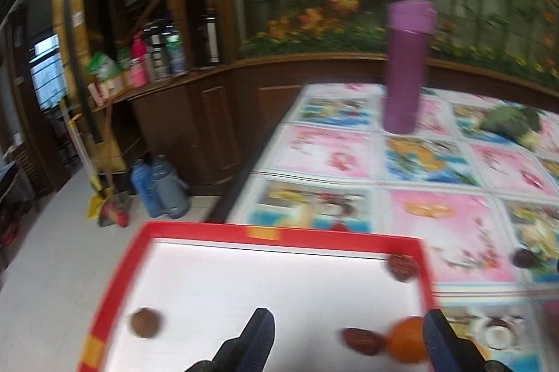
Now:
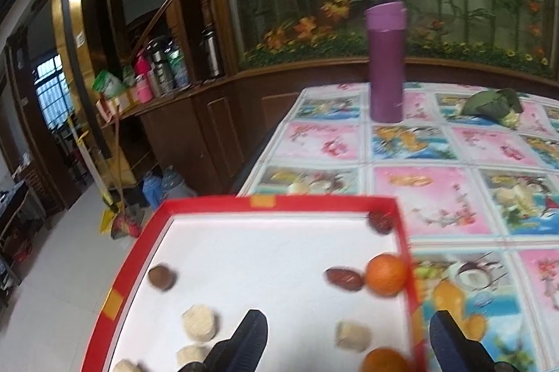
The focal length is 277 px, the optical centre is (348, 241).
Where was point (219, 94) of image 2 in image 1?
[216, 83]
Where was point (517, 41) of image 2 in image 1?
[528, 50]
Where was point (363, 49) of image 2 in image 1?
[371, 46]
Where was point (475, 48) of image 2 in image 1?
[485, 53]
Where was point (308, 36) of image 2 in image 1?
[314, 27]
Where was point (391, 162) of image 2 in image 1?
[407, 184]
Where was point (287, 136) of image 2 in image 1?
[289, 142]
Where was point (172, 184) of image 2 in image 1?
[162, 174]
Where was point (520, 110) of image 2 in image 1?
[538, 129]
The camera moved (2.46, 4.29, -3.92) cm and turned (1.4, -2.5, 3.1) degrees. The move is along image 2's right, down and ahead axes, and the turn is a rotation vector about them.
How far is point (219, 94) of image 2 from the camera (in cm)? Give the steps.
In image 1: (216, 83)
Lens distortion: too large to triangulate
Depth ≈ 116.1 cm
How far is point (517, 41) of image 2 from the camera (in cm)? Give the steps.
In image 1: (528, 50)
Lens distortion: too large to triangulate
Depth ≈ 95.5 cm
